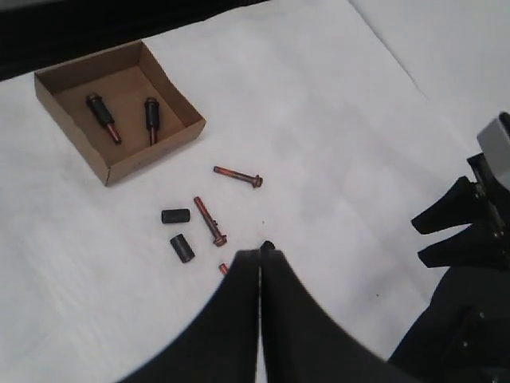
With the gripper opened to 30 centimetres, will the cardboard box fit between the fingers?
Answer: yes
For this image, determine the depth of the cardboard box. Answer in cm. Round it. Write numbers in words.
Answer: forty-nine centimetres
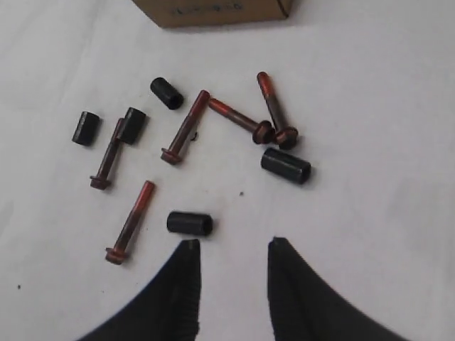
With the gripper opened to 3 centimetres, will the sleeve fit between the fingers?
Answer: yes
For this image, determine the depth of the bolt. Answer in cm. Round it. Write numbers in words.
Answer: thirty-two centimetres
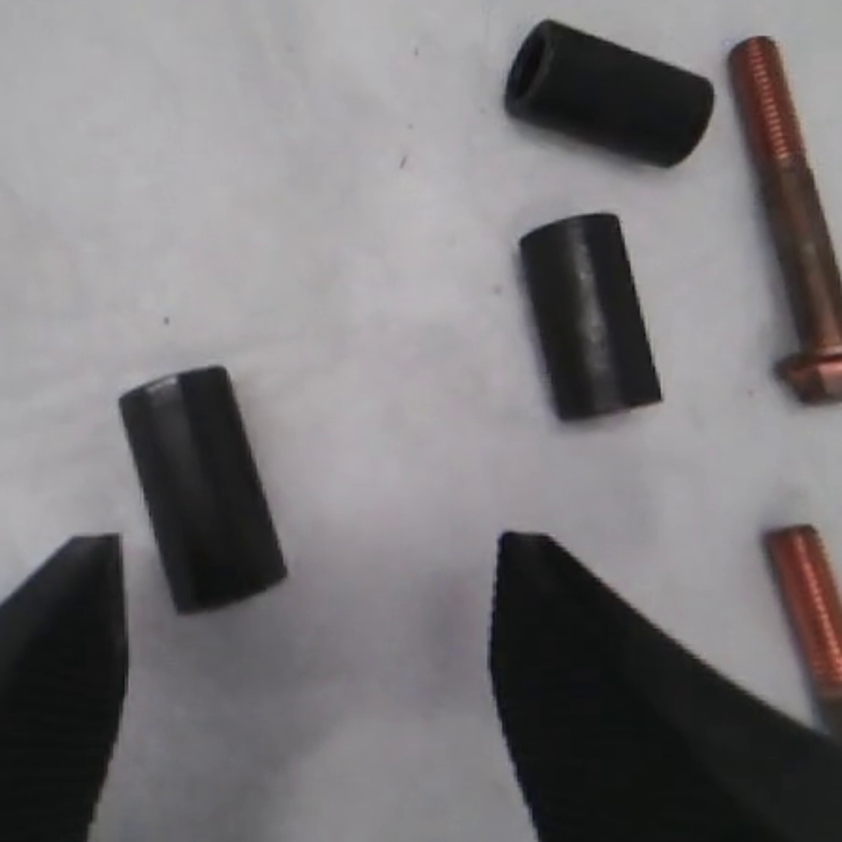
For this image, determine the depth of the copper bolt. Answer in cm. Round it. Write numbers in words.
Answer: seventeen centimetres
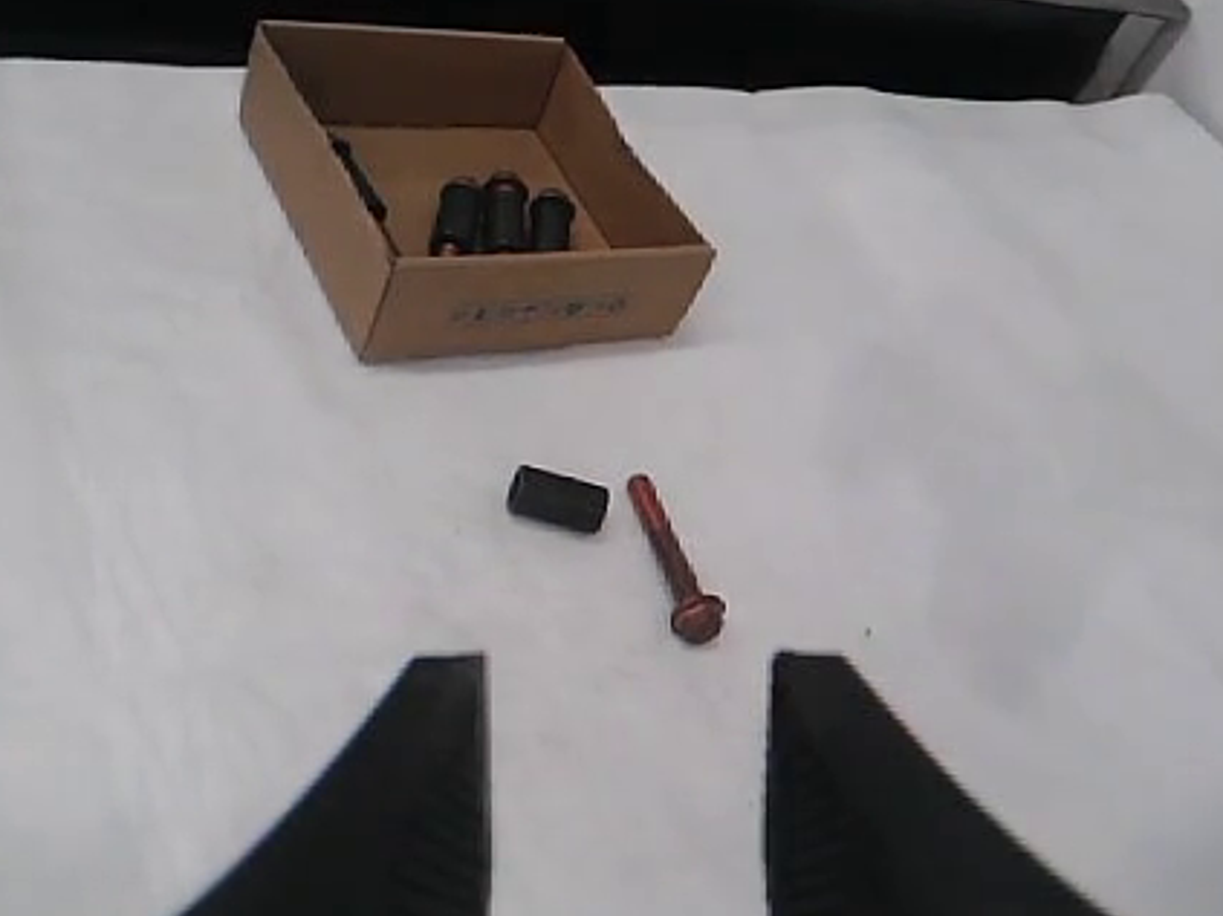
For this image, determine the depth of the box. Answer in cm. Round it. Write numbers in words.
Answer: fifty-four centimetres
